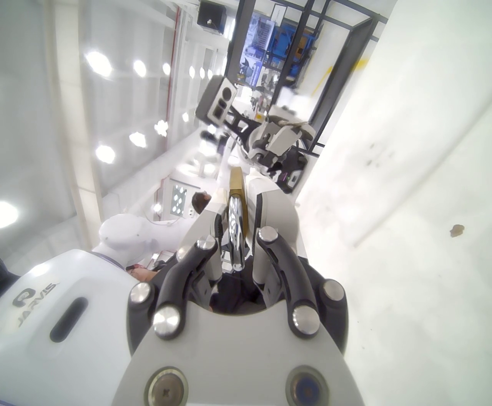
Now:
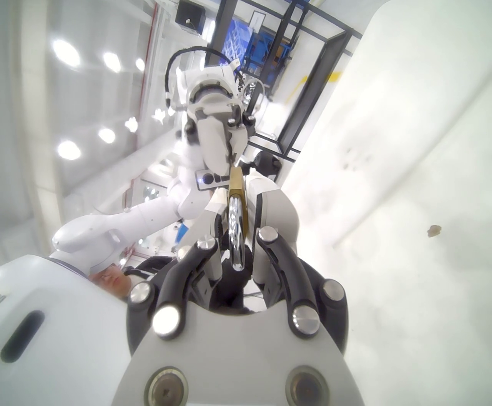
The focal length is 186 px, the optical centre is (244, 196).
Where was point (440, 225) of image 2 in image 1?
[463, 225]
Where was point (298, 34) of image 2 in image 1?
[322, 23]
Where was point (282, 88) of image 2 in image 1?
[307, 79]
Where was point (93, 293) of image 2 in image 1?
[130, 282]
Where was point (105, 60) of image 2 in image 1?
[134, 67]
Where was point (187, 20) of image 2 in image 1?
[209, 21]
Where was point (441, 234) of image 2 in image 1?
[464, 234]
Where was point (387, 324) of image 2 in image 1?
[405, 324]
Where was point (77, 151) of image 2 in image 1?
[113, 154]
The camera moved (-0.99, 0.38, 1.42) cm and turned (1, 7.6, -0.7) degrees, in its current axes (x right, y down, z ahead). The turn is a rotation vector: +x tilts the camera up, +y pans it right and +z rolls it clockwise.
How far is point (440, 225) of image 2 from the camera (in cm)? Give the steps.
Same point in image 1: (463, 225)
Lens distortion: too large to triangulate
Depth by eye: about 17.6 cm
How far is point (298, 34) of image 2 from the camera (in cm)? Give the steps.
Same point in image 1: (322, 23)
Lens distortion: too large to triangulate
Depth by eye: about 338.8 cm
